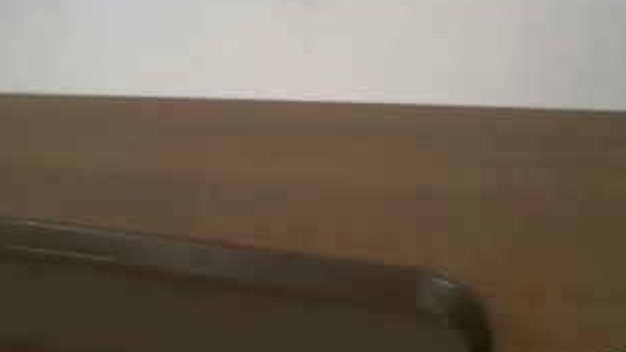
The depth of point 344,112 is 621 mm.
distance from point 416,290 to point 89,126 is roughly 360 mm
Seen from the camera, point 154,53 lies at a depth of 629 mm.
Comparing point 467,45 and point 578,314, the smaller distance from the camera belongs to point 578,314.
